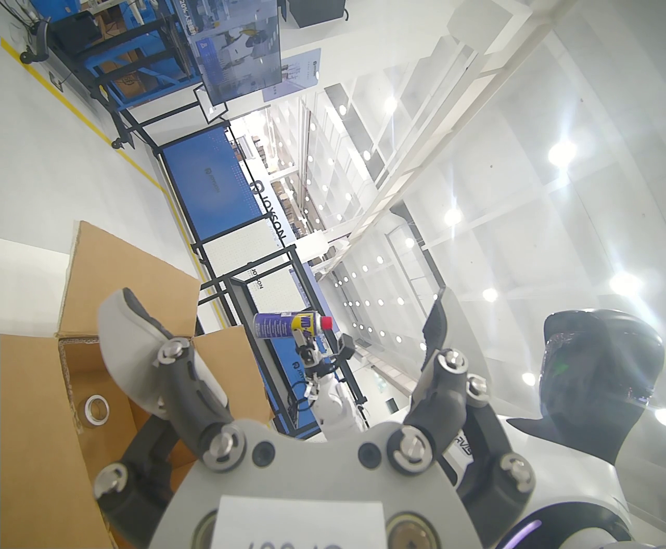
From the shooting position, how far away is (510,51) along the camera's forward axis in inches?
137.74

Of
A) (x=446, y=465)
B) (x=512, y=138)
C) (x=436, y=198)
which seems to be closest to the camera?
(x=446, y=465)

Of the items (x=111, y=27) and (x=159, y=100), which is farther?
(x=159, y=100)

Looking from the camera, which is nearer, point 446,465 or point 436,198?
point 446,465

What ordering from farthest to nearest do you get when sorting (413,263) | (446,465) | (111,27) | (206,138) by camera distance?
1. (413,263)
2. (206,138)
3. (111,27)
4. (446,465)

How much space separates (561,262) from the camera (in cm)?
383.1

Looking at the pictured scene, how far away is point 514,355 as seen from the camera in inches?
168.54

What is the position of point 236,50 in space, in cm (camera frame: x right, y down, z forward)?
(-70.8, -198.1, 203.8)

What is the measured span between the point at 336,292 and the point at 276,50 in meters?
4.980

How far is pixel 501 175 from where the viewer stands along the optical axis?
4053 mm

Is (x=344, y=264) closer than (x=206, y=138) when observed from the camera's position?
No

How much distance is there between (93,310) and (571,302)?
5.628 m

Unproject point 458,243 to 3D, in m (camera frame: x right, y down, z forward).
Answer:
(2.740, -0.707, 4.802)

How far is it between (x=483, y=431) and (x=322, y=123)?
6136mm

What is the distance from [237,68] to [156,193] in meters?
1.568

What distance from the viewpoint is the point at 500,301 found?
441.9cm

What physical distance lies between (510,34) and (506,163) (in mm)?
1802

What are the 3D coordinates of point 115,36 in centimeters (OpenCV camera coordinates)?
(-159.9, -191.2, 172.7)

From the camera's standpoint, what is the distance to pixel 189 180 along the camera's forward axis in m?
3.285

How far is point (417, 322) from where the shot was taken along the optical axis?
5.842 meters

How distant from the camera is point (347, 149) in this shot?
17.340ft

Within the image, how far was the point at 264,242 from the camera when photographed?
339.9cm

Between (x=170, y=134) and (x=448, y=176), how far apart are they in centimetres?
472.5
